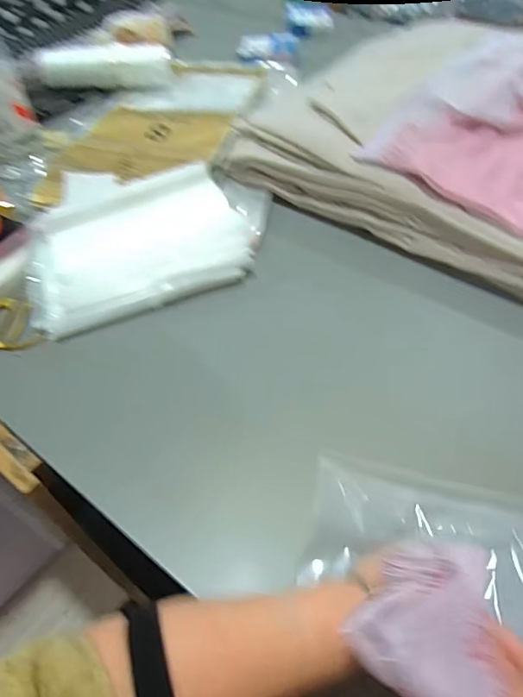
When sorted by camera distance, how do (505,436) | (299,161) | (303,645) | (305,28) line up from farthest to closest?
(305,28), (299,161), (505,436), (303,645)

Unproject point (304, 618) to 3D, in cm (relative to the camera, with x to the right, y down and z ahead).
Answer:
(2.7, 16.9, 30.3)

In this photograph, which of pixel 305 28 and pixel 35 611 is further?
pixel 305 28

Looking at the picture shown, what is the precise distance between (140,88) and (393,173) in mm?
581

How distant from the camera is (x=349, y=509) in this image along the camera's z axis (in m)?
0.403

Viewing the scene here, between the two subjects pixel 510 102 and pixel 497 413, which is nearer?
pixel 497 413

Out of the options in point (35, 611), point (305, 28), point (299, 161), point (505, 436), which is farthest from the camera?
point (305, 28)

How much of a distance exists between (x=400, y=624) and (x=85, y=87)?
3.310 ft

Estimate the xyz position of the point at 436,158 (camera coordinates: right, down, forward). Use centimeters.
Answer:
(22.3, -24.3, 61.6)

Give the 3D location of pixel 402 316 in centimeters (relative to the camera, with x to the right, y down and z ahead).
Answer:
(18.3, -4.2, 62.6)

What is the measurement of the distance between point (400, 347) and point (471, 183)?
0.737 feet

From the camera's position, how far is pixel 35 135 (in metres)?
0.748

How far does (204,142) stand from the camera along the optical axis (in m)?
0.792

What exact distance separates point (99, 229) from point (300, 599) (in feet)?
1.607

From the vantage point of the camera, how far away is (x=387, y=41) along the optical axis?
899 millimetres

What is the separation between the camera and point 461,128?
66.0cm

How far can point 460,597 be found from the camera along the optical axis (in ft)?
0.848

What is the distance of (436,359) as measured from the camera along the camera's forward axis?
2.045ft

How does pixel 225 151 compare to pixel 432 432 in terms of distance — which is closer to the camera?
pixel 432 432

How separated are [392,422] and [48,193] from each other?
589 mm

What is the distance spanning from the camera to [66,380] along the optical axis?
1.741ft

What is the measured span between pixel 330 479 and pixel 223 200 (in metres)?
0.409

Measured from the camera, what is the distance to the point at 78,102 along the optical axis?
0.906 meters
